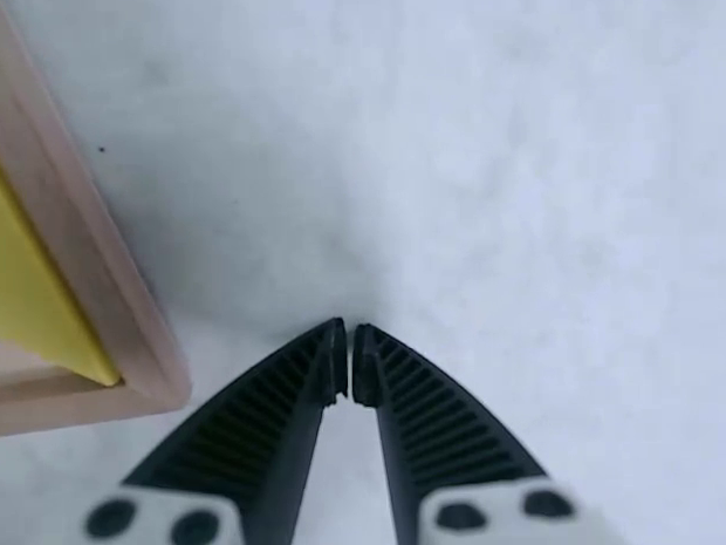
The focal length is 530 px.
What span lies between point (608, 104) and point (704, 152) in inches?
0.87

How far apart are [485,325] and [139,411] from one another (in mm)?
83

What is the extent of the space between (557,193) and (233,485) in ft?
0.26

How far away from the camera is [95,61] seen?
92mm

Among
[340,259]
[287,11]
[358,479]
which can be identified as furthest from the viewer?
[358,479]

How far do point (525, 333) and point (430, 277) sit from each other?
26 mm

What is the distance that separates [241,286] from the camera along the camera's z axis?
0.12m

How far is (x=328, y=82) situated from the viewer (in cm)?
9.3

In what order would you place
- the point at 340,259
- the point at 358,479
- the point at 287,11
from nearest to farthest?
the point at 287,11 < the point at 340,259 < the point at 358,479

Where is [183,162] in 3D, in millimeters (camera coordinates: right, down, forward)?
(-34, -21, 100)

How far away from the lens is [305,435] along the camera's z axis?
10.3cm

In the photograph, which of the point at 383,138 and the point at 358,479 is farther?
the point at 358,479

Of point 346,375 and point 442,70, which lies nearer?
point 442,70

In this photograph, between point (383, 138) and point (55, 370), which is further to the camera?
point (55, 370)

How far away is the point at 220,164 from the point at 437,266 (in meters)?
0.05

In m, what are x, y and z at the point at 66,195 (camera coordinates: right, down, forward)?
(-0.053, -0.014, 0.097)

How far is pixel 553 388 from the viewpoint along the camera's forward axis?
12.5 cm

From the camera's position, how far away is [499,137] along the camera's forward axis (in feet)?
0.32

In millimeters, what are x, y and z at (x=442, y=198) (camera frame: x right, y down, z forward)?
(16, -15, 105)

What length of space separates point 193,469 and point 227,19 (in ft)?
0.24

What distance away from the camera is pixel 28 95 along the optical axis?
93 mm

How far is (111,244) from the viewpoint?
105 millimetres

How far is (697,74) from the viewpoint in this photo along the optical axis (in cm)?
9.2
